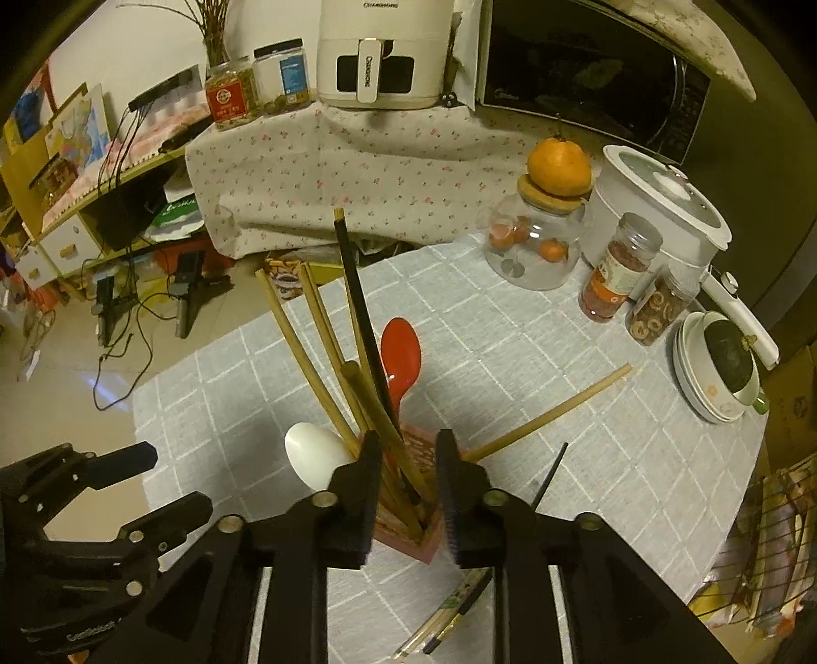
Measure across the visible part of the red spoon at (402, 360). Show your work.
Actual size ≈ 4.1 cm
Endpoints: (392, 318), (409, 388)
Apparent size = sqrt((409 - 392)^2 + (388 - 318)^2) = 72 px
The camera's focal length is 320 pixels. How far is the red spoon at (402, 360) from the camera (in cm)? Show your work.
Depth = focal length * actual size / apparent size = 320 * 4.1 / 72 = 18.2 cm
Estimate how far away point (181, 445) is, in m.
0.277
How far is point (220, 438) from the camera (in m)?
0.285
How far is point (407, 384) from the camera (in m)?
0.180
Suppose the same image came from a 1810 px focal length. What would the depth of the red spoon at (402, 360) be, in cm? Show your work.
Depth = focal length * actual size / apparent size = 1810 * 4.1 / 72 = 103.1 cm
